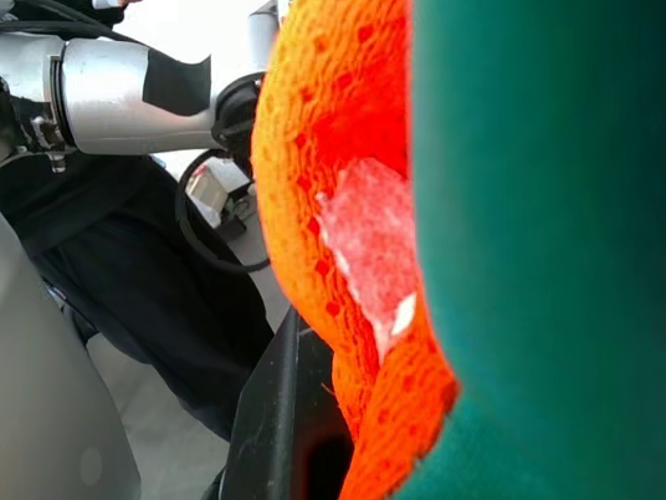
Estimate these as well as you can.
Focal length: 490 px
The distance from the camera to the spot at 193,100 comes out to two hundred ninety-three millimetres.
Measured point to point, the spot at 193,100 and the spot at 318,183 are two hundred sixty millimetres apart.
Along the camera's viewing axis, the spot at 157,361 is eight hundred sixty-two millimetres out.
As the crow flies, the spot at 434,394 to the spot at 157,361 is eight hundred ninety-one millimetres.
Taking depth into account, the spot at 420,376 and the spot at 573,30 are thirty-five millimetres apart.
